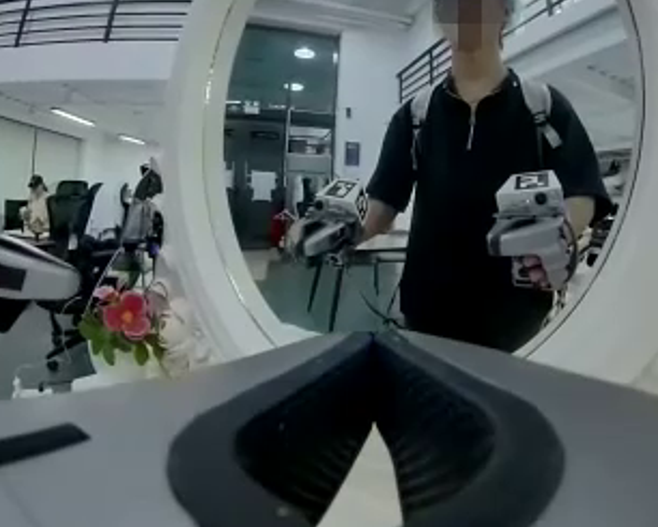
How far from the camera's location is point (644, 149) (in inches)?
5.33

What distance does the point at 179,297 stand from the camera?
42.0 centimetres

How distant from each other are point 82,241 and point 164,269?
7.039 feet

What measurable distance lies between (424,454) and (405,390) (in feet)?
0.064

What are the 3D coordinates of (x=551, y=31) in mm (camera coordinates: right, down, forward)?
(2196, -2189, 2193)

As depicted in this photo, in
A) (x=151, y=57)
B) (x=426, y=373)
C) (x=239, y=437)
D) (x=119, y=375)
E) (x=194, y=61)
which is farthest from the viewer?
(x=151, y=57)

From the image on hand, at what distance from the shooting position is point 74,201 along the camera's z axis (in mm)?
2573

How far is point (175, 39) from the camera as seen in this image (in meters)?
3.118

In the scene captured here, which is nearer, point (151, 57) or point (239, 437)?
point (239, 437)

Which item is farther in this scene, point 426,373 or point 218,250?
point 218,250

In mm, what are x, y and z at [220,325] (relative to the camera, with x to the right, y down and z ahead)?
(-116, 69, 357)

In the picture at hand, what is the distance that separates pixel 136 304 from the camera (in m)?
0.410

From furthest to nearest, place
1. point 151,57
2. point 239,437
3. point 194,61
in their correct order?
point 151,57 → point 194,61 → point 239,437

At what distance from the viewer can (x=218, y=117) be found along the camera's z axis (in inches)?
15.60

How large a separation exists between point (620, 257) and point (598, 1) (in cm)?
345.1

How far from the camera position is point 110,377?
0.415 meters

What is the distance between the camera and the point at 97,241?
2047 millimetres

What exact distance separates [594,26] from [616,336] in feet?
11.281

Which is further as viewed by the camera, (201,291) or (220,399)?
(201,291)

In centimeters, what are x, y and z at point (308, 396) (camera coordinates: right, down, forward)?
(-0.6, 3.5, 8.6)

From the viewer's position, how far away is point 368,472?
27.2cm

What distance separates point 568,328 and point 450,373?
16.0 centimetres
